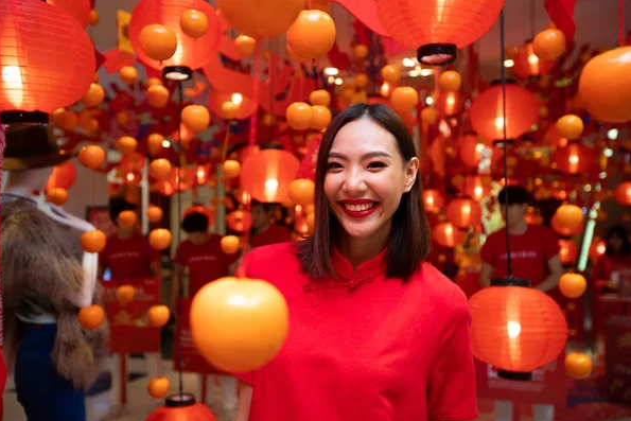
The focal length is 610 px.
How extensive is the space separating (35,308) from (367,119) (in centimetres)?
169

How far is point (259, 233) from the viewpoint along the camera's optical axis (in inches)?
147

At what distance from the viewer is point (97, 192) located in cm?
815

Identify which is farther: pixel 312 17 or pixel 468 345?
pixel 468 345

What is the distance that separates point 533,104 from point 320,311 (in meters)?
1.76

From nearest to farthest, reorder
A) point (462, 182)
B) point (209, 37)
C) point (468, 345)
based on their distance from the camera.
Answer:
point (468, 345) → point (209, 37) → point (462, 182)

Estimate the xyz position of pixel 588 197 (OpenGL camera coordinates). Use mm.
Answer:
(3707, 173, -8363)

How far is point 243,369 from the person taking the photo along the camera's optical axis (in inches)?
32.2

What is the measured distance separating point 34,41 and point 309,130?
3.05m

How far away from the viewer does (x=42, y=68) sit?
1383mm

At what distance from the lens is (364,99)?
336cm

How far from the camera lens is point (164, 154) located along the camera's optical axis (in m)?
3.43

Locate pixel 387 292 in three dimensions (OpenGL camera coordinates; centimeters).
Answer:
(15, -17, -128)

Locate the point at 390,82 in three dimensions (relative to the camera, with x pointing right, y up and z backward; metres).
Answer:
(0.28, 0.47, -2.25)

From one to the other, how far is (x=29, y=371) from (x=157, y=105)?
112 centimetres

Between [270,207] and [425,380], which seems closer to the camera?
[425,380]

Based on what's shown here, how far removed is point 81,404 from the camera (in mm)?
2395

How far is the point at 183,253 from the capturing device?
162 inches

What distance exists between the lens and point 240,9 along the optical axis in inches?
38.1

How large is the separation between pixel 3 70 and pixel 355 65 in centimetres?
319

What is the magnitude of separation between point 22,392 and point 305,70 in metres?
2.90

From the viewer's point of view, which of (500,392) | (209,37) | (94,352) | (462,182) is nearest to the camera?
(209,37)

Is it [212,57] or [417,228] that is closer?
[417,228]
